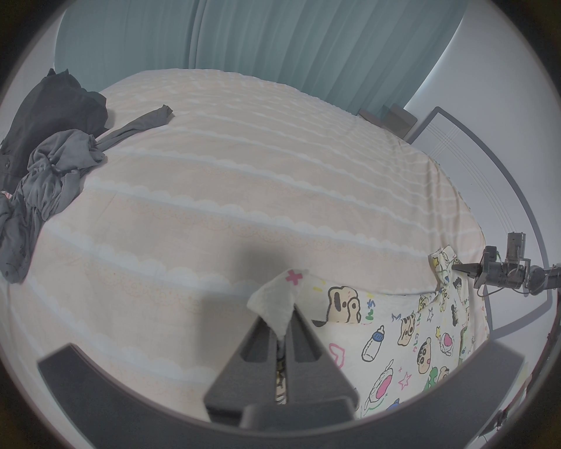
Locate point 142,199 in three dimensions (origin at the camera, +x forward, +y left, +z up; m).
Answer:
(0.132, 0.153, 0.028)

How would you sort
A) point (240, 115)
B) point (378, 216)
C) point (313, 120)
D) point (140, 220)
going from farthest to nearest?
point (313, 120) > point (240, 115) > point (378, 216) > point (140, 220)

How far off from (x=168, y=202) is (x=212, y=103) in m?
0.323

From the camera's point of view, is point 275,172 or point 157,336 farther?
point 275,172

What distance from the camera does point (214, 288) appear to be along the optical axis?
11.5 cm

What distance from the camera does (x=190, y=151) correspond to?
0.623 feet

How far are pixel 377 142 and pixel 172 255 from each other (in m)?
0.813

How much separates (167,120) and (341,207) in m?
0.360

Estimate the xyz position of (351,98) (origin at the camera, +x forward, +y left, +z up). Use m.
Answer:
(0.944, -0.581, 1.027)

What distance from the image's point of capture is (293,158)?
0.823 ft

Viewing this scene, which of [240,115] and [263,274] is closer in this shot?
[263,274]

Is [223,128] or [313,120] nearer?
[223,128]

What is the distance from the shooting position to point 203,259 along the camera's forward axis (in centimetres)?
12.5

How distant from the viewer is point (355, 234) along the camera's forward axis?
19.9 cm

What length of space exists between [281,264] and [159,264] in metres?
0.113

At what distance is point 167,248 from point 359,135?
682 millimetres

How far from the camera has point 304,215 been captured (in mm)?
189

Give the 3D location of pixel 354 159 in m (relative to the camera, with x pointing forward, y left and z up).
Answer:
(0.343, -0.188, 0.165)

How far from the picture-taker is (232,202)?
6.54 inches

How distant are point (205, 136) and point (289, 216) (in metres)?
0.197

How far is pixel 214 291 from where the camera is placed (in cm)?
11.5

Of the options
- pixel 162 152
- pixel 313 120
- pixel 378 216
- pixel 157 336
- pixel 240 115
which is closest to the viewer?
pixel 157 336

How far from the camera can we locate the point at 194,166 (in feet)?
0.583
